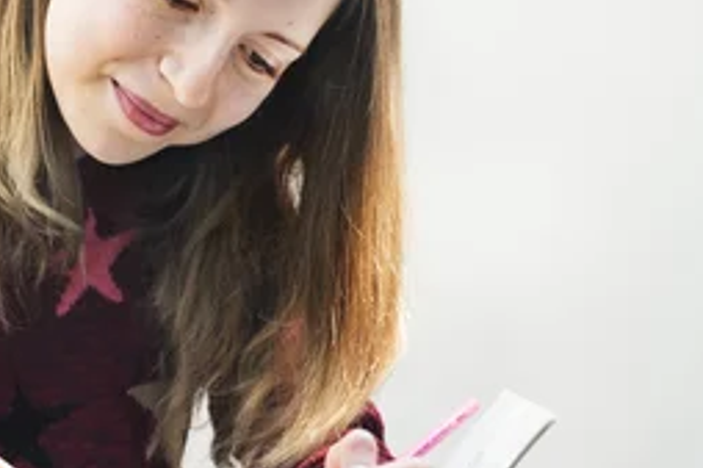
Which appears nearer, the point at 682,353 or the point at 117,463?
the point at 117,463

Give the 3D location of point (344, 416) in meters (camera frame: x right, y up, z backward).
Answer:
(-0.01, -0.13, -1.25)

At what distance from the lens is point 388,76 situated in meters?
1.28

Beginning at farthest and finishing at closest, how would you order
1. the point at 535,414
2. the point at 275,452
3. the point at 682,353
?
the point at 682,353 → the point at 275,452 → the point at 535,414

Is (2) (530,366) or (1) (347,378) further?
(2) (530,366)

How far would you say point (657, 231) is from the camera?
198 centimetres

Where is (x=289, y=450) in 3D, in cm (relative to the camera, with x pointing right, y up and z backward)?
(-5, -16, -124)

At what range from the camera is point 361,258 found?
4.28ft

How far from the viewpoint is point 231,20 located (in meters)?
1.09

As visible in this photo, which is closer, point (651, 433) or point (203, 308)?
point (203, 308)

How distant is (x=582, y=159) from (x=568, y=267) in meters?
0.13

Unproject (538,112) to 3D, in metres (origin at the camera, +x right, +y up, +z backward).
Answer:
(0.22, 0.14, -1.98)

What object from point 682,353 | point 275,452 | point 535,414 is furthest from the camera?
point 682,353

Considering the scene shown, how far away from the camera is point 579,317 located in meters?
2.00

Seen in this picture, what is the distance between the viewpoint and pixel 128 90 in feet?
3.71

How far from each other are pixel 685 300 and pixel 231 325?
2.69 feet

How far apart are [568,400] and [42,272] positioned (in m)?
0.91

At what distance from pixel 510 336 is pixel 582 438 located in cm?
15

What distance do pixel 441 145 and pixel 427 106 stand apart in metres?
0.05

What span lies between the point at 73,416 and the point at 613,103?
910mm

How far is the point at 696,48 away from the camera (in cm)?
195

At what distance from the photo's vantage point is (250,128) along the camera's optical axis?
1.34 meters

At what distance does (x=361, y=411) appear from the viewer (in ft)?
4.22
